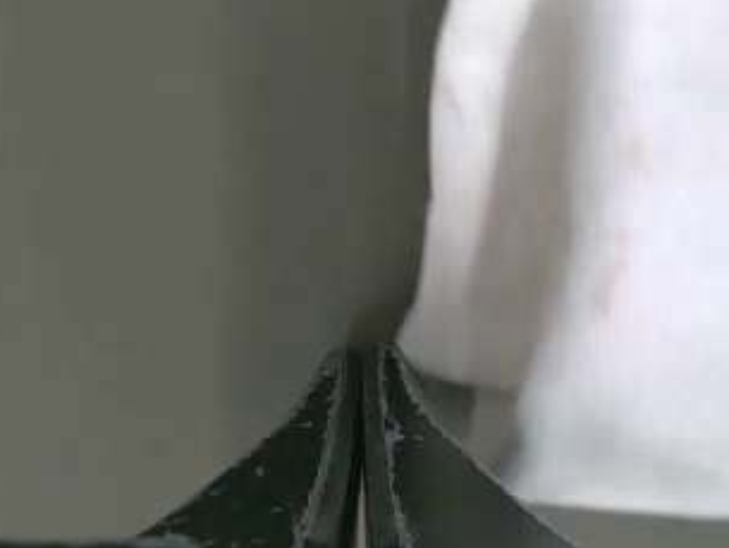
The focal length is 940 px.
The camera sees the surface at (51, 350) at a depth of fifteen centimetres.
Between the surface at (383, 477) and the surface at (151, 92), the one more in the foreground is the surface at (383, 477).
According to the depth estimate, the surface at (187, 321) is fifteen centimetres from the camera.
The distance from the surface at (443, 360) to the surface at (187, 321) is four centimetres.
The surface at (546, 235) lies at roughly thirteen centimetres from the camera.
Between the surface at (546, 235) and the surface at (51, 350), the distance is eight centimetres.
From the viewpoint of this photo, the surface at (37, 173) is fourteen centimetres away.
